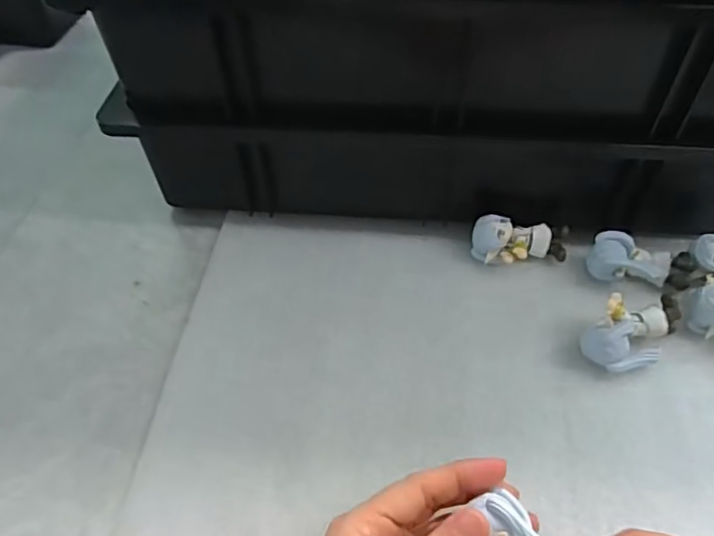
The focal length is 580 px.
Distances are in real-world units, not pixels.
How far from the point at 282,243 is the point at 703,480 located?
29.5cm

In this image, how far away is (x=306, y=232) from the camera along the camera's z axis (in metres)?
0.43

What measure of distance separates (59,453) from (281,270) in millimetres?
174

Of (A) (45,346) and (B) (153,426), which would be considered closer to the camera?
(B) (153,426)

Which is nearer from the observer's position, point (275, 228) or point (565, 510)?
point (565, 510)

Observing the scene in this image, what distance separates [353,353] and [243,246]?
119mm

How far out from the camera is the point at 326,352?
36.8cm

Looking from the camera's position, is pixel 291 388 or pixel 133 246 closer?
pixel 291 388

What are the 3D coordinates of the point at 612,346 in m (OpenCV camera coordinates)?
(0.148, 0.045, 0.337)

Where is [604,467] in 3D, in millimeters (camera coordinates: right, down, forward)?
(134, 108, 317)

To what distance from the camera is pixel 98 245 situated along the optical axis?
0.43m

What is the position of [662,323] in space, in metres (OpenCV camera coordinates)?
(0.183, 0.034, 0.349)

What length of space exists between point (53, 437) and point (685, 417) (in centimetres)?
36.6

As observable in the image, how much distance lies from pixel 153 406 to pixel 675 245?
1.204 feet

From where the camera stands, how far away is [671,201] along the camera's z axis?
16.29 inches

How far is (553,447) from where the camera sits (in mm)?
325

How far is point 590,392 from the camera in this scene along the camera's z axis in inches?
13.55

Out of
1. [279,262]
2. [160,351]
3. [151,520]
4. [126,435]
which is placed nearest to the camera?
[151,520]

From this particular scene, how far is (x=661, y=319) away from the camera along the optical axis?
0.35 m

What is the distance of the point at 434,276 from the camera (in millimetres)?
404

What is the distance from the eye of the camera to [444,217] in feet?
1.44

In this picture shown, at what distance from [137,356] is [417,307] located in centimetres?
18.3

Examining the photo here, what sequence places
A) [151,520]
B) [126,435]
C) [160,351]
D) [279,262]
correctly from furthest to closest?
[279,262] > [160,351] > [126,435] > [151,520]
